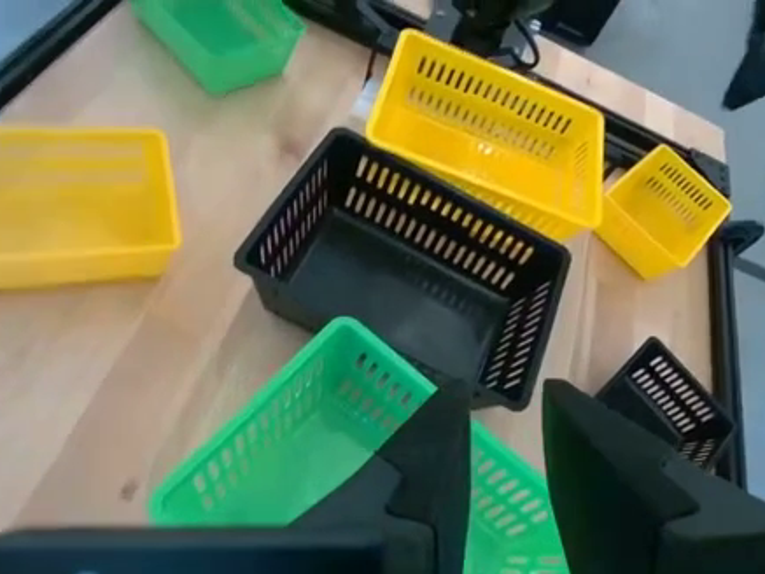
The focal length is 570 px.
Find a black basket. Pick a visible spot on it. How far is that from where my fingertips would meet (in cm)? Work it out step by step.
Where the fingertips would meet: at (505, 409), depth: about 10.9 cm
Black basket: at (373, 247), depth: about 35.8 cm
Forward = object depth - fingertip depth = 35.8 - 10.9 = 24.9 cm
Right of the fingertips: about -5.9 cm
Down from the fingertips: about -5.9 cm
Straight-line distance = sqrt(forward^2 + right^2 + down^2) = sqrt(24.9^2 + (-5.9)^2 + (-5.9)^2) = 26.3 cm
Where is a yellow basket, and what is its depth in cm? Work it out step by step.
Location: (42, 202)
Edge pixels: (43, 284), (47, 130)
Apparent size = sqrt((47 - 43)^2 + (284 - 130)^2) = 154 px
Actual size: about 11.7 cm
Depth = focal length * actual size / apparent size = 570 * 11.7 / 154 = 43.3 cm
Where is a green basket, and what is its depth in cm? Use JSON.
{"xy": [242, 53], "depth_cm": 53.7}
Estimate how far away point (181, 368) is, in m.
0.43
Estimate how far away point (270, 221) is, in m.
0.28
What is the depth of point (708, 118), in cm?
253.3
